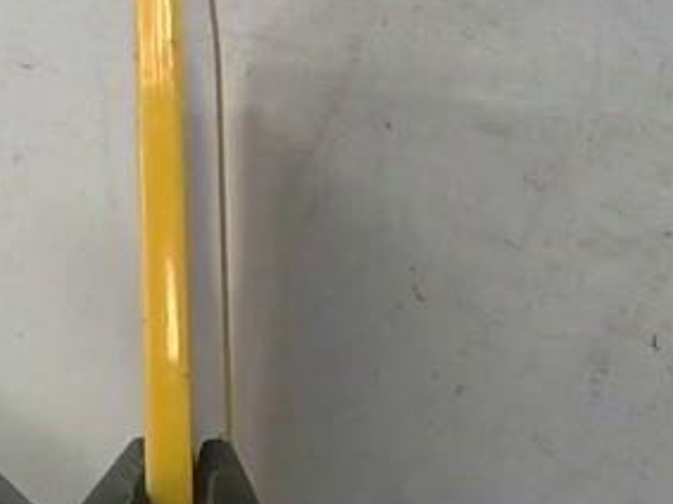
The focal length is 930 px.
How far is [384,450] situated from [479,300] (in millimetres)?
55

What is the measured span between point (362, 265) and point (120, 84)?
0.15 m

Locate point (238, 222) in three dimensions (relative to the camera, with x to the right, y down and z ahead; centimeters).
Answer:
(-3.6, -1.0, 34.4)

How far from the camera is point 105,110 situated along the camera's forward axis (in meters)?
0.40

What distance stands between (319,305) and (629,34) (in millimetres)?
122

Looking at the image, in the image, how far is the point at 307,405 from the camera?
312 millimetres

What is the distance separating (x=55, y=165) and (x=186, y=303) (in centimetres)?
32.1

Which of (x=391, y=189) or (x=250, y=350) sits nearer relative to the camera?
(x=391, y=189)

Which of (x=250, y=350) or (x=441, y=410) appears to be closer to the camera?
(x=441, y=410)

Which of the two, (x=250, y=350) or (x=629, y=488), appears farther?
(x=250, y=350)

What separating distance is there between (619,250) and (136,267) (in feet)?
0.63

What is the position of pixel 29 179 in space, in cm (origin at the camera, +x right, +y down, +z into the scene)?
(-14.2, -3.4, 42.3)

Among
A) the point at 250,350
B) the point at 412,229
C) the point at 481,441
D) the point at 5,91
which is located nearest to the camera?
the point at 481,441

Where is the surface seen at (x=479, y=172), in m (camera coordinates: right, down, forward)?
(0.042, -0.023, 0.290)

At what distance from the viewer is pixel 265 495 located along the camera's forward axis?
31.6cm

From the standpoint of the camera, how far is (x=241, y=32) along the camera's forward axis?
357 millimetres

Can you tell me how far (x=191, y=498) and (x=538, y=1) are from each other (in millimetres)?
219

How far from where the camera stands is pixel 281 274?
32.7 cm

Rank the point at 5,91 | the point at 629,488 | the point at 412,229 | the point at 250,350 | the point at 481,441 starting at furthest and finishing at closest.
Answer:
the point at 5,91
the point at 250,350
the point at 412,229
the point at 481,441
the point at 629,488

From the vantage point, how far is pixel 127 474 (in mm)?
122

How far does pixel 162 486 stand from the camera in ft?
0.35

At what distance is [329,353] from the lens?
0.31 meters

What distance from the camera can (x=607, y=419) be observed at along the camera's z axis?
0.26m
